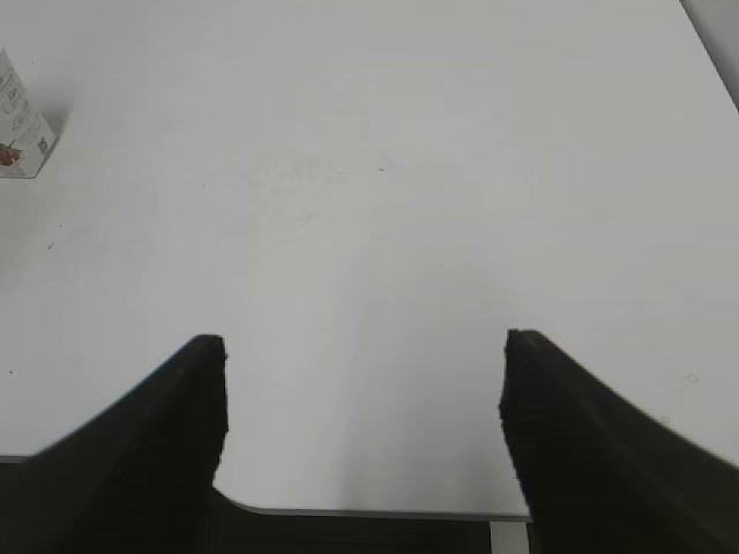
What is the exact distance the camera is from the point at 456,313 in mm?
398

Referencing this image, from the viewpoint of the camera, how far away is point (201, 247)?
1.428ft

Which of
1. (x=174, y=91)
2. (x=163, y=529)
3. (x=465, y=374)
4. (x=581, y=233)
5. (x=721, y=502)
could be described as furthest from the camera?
(x=174, y=91)

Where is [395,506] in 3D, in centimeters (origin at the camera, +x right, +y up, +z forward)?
(1.3, -14.2, 32.4)

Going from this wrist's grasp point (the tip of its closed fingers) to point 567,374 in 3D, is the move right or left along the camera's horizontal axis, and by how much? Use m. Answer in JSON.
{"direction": "right", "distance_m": 0.035}

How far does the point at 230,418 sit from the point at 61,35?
479 mm

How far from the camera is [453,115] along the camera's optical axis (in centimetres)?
52.1

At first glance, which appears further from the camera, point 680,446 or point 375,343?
point 375,343

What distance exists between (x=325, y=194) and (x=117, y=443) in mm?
395

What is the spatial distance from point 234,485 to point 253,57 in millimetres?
417

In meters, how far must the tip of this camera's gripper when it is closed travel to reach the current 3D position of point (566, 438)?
0.045

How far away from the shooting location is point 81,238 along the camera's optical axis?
0.442 meters

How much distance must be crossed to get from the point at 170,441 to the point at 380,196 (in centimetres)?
38.4

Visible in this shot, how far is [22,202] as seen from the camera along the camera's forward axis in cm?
46.4

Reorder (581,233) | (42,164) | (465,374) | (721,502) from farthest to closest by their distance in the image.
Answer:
(42,164), (581,233), (465,374), (721,502)

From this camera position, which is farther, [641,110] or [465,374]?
[641,110]

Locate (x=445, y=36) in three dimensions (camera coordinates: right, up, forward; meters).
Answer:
(0.076, 0.230, 0.595)

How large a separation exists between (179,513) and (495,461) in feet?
0.910

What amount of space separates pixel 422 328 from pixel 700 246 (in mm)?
224

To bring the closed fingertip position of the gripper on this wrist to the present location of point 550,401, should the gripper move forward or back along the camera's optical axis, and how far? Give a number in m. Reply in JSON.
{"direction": "back", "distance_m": 0.026}

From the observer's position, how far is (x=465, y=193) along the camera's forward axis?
0.465m

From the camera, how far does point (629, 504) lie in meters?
0.069

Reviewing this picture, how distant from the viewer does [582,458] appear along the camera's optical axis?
84 millimetres

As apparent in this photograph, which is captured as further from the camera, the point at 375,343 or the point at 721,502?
the point at 375,343

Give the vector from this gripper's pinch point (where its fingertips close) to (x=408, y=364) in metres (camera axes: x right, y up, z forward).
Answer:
(0.025, -0.046, 0.255)

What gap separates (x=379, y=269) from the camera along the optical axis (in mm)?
421

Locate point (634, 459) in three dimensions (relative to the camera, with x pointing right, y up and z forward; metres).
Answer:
(0.034, -0.026, 0.074)
